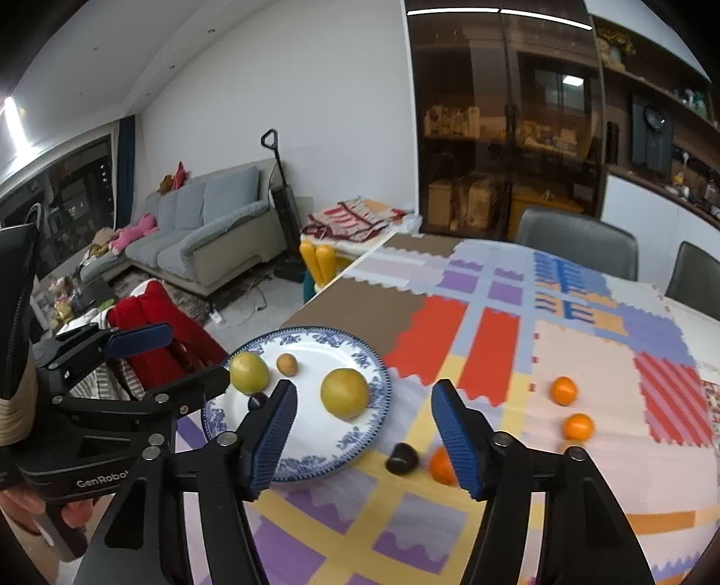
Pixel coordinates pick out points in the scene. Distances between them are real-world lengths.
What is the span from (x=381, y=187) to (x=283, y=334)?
1482 mm

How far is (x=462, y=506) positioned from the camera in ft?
0.60

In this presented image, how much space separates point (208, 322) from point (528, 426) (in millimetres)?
1905

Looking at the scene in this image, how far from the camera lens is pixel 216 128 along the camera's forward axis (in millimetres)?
1909

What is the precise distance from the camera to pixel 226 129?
1.87 m

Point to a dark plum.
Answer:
(257, 400)

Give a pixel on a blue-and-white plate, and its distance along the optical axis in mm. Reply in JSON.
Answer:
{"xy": [360, 432], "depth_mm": 246}

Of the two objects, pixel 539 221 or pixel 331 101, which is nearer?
pixel 539 221

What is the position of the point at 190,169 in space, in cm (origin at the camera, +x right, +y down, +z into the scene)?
(-198.9, -160.3, 240.8)

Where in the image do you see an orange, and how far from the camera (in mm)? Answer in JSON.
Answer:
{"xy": [441, 465], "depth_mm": 193}

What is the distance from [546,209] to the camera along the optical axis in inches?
21.68

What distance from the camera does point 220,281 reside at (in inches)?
69.04

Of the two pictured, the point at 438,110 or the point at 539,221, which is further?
the point at 438,110

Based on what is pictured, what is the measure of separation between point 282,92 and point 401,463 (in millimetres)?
2204

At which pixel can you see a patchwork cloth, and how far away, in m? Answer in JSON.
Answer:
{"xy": [495, 341], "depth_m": 0.345}

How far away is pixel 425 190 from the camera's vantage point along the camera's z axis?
1.23m

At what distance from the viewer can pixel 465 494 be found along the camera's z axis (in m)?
0.19

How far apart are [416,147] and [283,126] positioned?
116.8 cm

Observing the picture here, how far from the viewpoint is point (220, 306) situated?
1823mm

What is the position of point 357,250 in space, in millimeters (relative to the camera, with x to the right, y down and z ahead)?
(-34, -270, 1244)

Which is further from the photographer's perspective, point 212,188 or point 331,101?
point 212,188

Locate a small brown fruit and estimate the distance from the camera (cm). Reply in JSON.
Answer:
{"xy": [286, 363], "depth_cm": 31.2}
